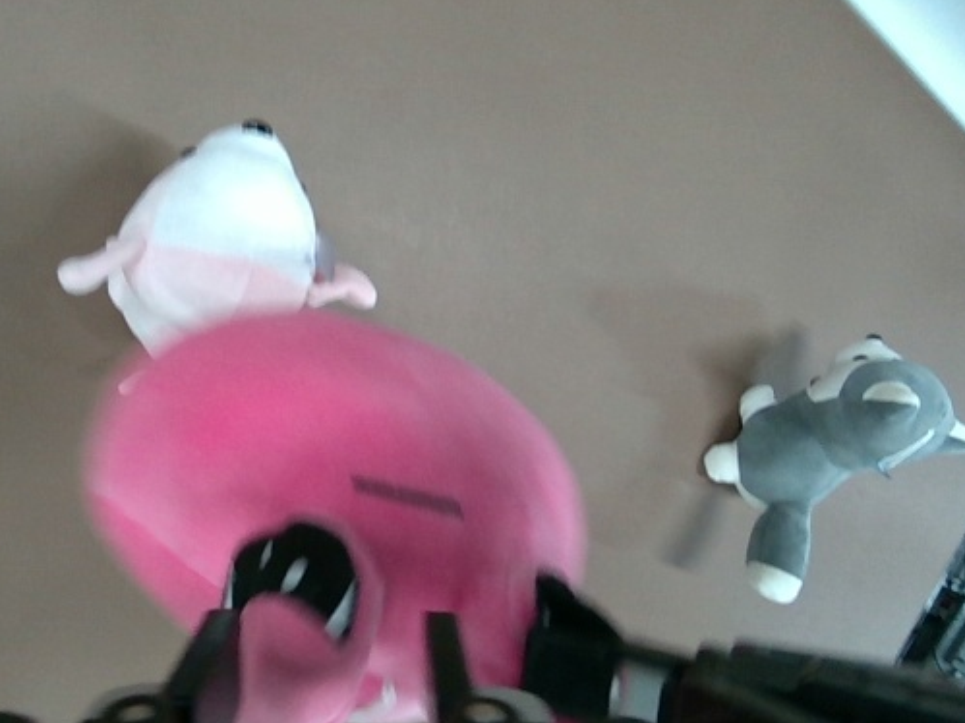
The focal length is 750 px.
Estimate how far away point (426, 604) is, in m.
0.211
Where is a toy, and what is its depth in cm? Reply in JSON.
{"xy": [880, 410], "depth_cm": 63.4}
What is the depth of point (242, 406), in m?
0.223
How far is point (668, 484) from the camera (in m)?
0.760
